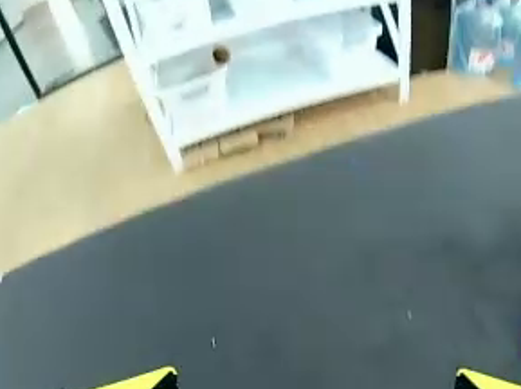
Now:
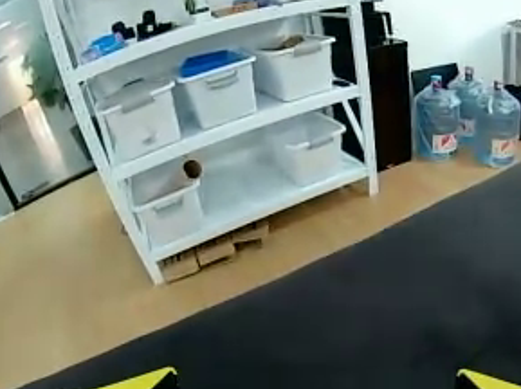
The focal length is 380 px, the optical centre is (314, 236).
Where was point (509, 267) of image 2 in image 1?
out of view
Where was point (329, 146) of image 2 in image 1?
[363, 45]
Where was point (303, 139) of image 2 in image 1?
[338, 35]
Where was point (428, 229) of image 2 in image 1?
[453, 130]
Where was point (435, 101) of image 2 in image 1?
[477, 18]
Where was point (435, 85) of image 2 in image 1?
[478, 1]
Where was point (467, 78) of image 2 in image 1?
[513, 1]
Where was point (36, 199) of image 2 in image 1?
[60, 87]
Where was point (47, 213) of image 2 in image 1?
[71, 100]
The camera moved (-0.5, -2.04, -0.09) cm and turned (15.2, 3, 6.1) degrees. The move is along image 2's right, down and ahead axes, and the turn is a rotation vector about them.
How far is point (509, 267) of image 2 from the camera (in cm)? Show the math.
Match in image 1: out of view, so can't triangulate
Depth by eye ≈ 41.4 cm
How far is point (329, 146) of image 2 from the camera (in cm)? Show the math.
Match in image 1: (363, 45)
Lens distortion: too large to triangulate
Depth by eye ≈ 170.3 cm
